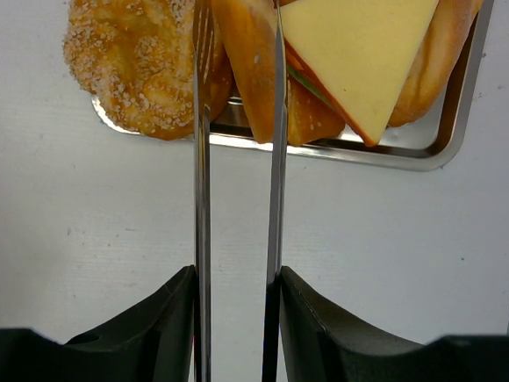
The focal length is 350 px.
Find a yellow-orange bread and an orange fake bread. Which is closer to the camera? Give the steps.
Yellow-orange bread: pixel (128, 48), depth ~ 24.4 cm
Orange fake bread: pixel (245, 21), depth ~ 19.1 cm
Compare the depths: 19.1 < 24.4
Closer: orange fake bread
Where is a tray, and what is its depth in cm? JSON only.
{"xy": [422, 145], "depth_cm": 32.7}
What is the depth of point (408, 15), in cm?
22.5
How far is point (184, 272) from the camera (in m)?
0.130
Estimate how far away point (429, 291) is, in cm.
35.2
